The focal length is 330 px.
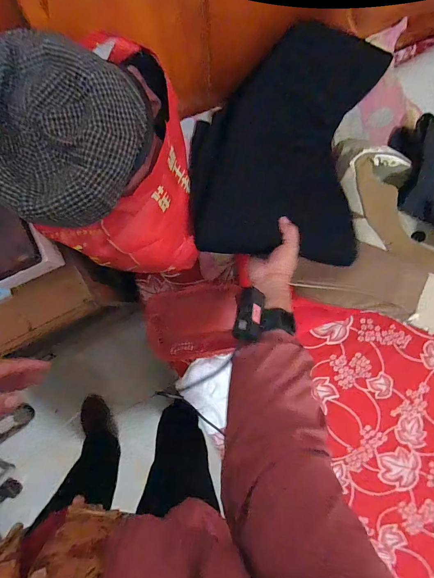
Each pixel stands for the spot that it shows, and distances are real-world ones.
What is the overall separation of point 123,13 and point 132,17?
13mm

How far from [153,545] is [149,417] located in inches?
43.39

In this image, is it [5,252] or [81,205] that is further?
[5,252]

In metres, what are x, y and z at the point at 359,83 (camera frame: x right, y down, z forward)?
(0.260, -0.375, 0.598)

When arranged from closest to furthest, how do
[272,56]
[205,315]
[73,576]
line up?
[73,576] → [272,56] → [205,315]

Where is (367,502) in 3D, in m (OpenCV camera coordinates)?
(0.360, 0.511, 0.782)

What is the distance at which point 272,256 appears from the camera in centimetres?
52.7

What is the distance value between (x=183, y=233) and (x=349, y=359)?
1.639 feet

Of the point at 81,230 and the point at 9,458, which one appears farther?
the point at 9,458

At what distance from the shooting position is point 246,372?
1.386ft

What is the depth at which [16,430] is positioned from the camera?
1.28m

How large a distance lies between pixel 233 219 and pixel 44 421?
49.13 inches

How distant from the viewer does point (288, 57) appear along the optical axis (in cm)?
58.9

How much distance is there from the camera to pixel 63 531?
0.903 ft

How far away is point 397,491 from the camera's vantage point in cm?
79.2

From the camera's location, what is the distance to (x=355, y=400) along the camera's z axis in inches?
31.09

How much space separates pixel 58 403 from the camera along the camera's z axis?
1.38 metres

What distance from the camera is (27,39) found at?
406 millimetres

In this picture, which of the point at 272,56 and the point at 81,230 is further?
the point at 272,56

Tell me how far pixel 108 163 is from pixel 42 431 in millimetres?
1347

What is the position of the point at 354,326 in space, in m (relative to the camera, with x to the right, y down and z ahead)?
(0.334, 0.090, 0.795)

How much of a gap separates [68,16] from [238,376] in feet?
1.73

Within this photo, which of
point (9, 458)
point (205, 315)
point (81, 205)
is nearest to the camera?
point (81, 205)
